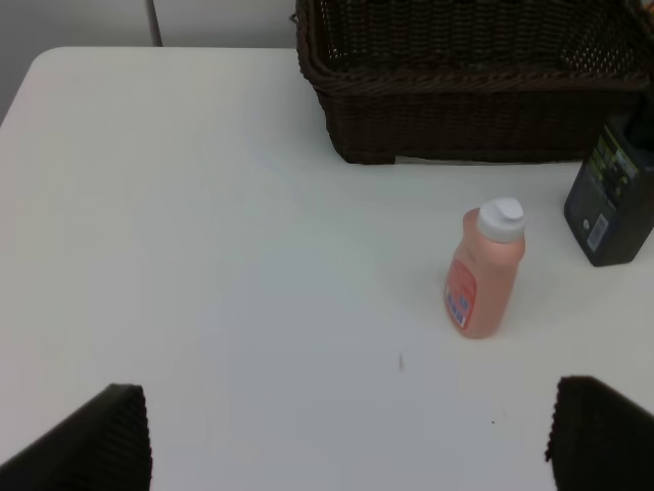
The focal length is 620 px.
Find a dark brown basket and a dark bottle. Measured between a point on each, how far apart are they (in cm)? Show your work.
Dark brown basket: at (494, 81), depth ≈ 46.7 cm
Dark bottle: at (609, 204), depth ≈ 45.0 cm
Offset in the image plane ≈ 12.1 cm
Depth offset = 46.7 − 45.0 = 1.7 cm
Straight-line distance = √(offset in the image plane² + depth offset²) = √(12.1² + 1.7²) = 12.2 cm
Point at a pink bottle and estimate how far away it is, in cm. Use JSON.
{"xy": [488, 253], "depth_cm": 37.9}
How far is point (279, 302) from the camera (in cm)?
45.9
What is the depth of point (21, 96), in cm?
61.6
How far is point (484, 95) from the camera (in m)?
0.487
